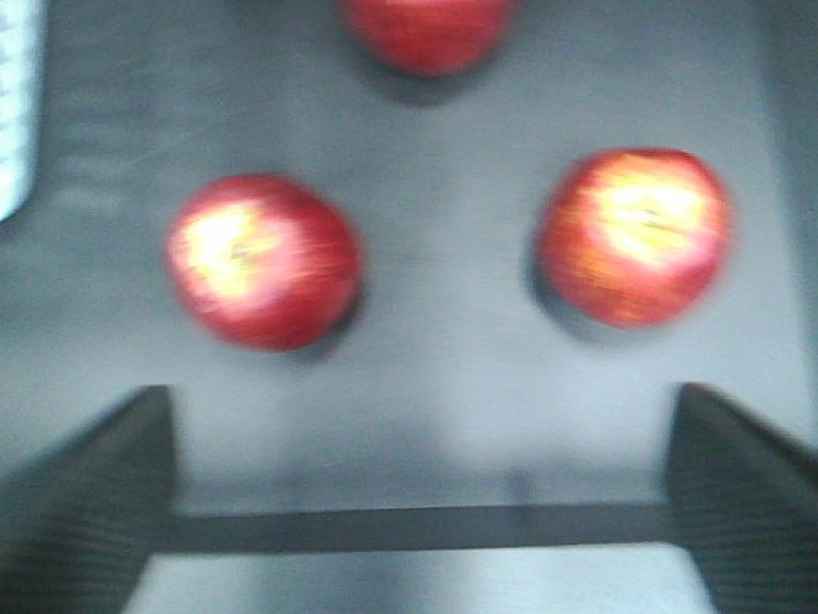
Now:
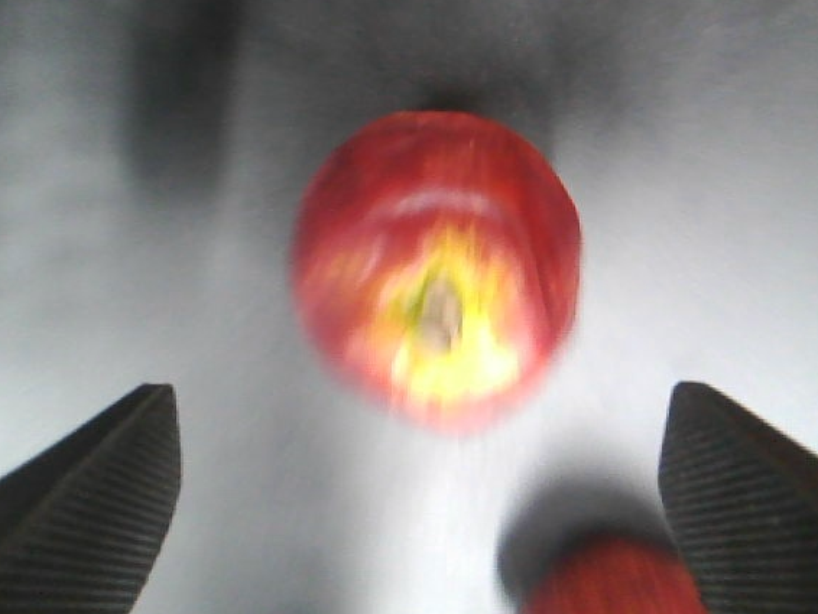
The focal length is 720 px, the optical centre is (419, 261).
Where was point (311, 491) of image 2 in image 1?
[390, 172]
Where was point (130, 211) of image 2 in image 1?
[262, 23]
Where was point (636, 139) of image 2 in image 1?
out of view
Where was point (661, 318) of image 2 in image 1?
[586, 16]
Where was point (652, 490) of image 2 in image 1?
[613, 126]
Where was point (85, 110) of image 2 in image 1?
out of view
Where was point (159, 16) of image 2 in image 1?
out of view
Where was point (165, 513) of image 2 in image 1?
on the gripper
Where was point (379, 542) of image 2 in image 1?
[440, 199]
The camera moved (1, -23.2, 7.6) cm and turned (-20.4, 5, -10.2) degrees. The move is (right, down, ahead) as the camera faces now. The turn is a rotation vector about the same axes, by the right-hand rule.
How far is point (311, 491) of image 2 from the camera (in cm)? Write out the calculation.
Same point in image 1: (390, 172)
Lens distortion: small
Without the rotation = (390, 172) rotated by (20.4, -5, 10.2) degrees = (362, -124)
Shift in y = -124 - 491 = -615 px
Pixels from centre = -124 - 261 = -385 px
Depth = (focal length * move down - pixels from centre * move ahead) / shift = (720 * (-23.2) - (-385) * 7.6) / (-615) = (-16704 - (-2926)) / (-615) = -13778 / (-615) = 22.4 cm
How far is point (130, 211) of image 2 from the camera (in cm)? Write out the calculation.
Same point in image 1: (262, 23)
Lens distortion: small
Without the rotation = (262, 23) rotated by (20.4, -5, 10.2) degrees = (234, -366)
Shift in y = -366 - 211 = -577 px
Pixels from centre = -366 - 261 = -627 px
Depth = (focal length * move down - pixels from centre * move ahead) / shift = (720 * (-23.2) - (-627) * 7.6) / (-577) = (-16704 - (-4765.2)) / (-577) = -11938.8 / (-577) = 20.7 cm
